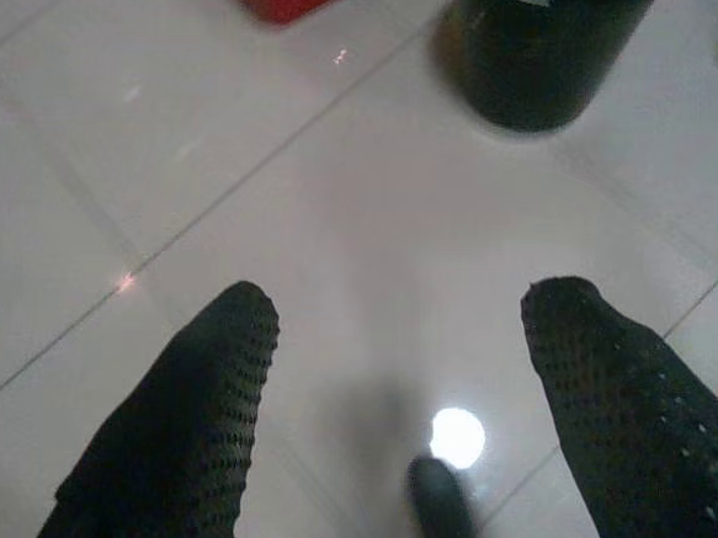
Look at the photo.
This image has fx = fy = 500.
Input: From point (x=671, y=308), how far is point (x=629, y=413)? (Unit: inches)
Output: 25.5 inches
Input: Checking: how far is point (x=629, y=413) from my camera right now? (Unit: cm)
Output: 6.5 centimeters
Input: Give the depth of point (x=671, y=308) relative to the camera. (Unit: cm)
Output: 61.0 centimeters
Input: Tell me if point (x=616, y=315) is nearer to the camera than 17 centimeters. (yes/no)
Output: yes
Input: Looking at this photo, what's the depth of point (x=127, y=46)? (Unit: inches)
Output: 33.1 inches
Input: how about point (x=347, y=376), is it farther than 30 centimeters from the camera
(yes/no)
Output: yes
